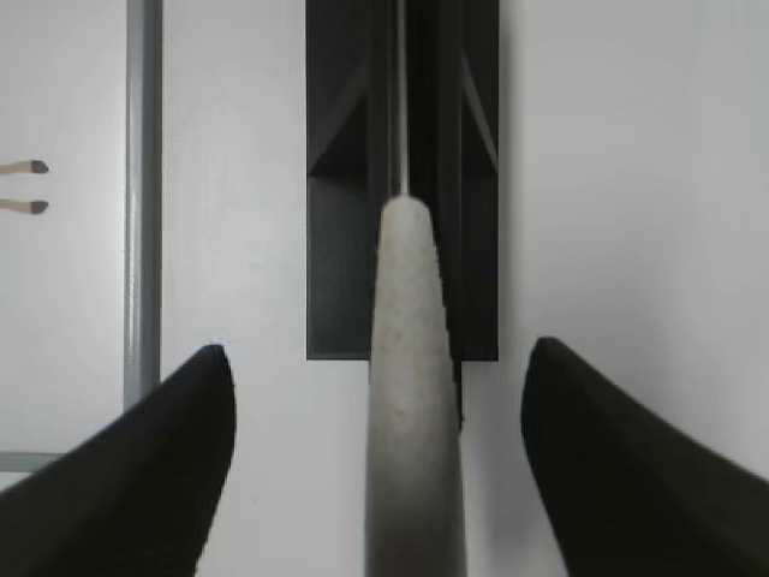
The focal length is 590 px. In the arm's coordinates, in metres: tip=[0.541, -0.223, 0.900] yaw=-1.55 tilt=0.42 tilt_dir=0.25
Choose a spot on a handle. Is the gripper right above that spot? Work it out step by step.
Handle: at (415, 421)
Going straight down, the gripper lands at: (381, 390)
Error right in the picture ≈ 0.008 m
Error up in the picture ≈ -0.001 m
Picture right, in the arm's axes = (cos(yaw), sin(yaw)) = (cos(-1.55), sin(-1.55)) = (0.021, -1.000)
Picture up, in the arm's axes = (-sin(yaw), cos(yaw)) = (1.000, 0.021)
Move = error right × picture right + error up × picture up = 0.008 × (0.021, -1.000) + (-0.001) × (1.000, 0.021) = (-0.001, -0.008) m
Target = tip + move = (0.541, -0.223) + (-0.001, -0.008) = (0.540, -0.231) m
Length of the move = √((-0.001)² + (-0.008)²) = 0.008 m
Lined up (within 0.02 m)? 0.008 < 0.02, so yes
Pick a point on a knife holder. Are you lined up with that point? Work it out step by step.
Knife holder: at (343, 266)
Going straight down, the gripper lands at: (381, 390)
Error right in the picture ≈ -0.025 m
Error up in the picture ≈ 0.023 m
Picture right, in the arm's axes = (cos(yaw), sin(yaw)) = (cos(-1.55), sin(-1.55)) = (0.021, -1.000)
Picture up, in the arm's axes = (-sin(yaw), cos(yaw)) = (1.000, 0.021)
Move = error right × picture right + error up × picture up = -0.025 × (0.021, -1.000) + 0.023 × (1.000, 0.021) = (0.022, 0.025) m
Target = tip + move = (0.541, -0.223) + (0.022, 0.025) = (0.563, -0.198) m
Length of the move = √(0.022² + 0.025²) = 0.033 m
Lined up (within 0.02 m)? 0.033 ≥ 0.02, so no
